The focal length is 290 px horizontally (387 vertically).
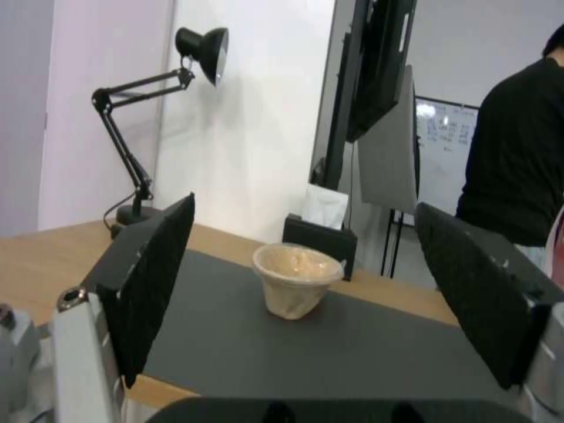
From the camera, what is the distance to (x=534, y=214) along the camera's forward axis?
1158mm

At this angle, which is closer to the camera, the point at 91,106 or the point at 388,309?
the point at 388,309

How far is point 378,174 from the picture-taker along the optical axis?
80.60 inches

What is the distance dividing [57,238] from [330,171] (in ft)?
2.180

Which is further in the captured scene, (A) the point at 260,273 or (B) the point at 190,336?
(A) the point at 260,273

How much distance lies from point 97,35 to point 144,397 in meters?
1.002

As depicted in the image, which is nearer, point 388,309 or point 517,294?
point 517,294

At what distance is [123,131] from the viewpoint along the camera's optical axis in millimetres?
936

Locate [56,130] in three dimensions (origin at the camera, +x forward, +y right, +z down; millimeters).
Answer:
(987, -787, -218)

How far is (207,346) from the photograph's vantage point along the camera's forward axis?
0.361 meters

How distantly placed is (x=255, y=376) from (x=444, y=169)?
2.862 metres

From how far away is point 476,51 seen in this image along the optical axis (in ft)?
8.975

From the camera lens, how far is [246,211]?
95.3cm

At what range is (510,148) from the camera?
3.952ft

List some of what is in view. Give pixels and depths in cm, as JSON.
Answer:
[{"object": "beige bowl", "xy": [297, 287], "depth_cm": 43.0}]

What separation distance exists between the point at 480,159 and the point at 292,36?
1.026m

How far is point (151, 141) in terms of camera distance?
943mm

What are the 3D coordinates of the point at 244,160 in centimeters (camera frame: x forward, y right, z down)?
(94.8, -12.3, -13.1)
